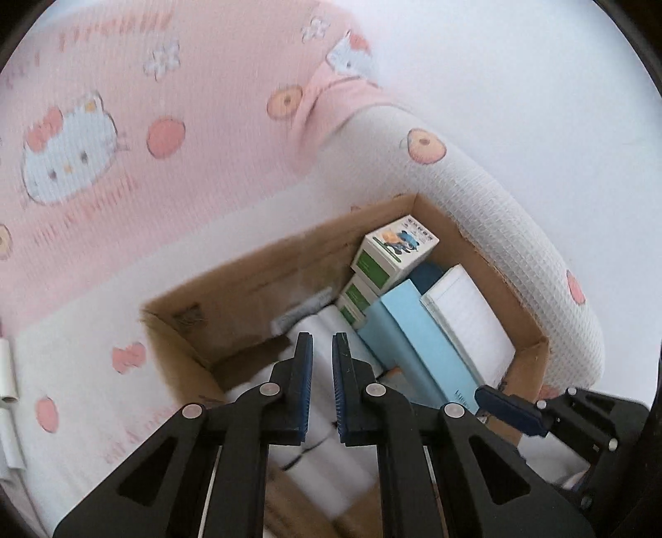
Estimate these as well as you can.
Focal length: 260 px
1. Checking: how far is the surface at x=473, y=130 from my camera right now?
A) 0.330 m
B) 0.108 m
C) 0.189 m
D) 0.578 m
A
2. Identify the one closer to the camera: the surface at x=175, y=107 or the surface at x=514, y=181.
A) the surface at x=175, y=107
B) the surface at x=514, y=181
A
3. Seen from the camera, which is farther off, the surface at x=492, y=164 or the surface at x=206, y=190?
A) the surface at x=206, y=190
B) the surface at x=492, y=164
A
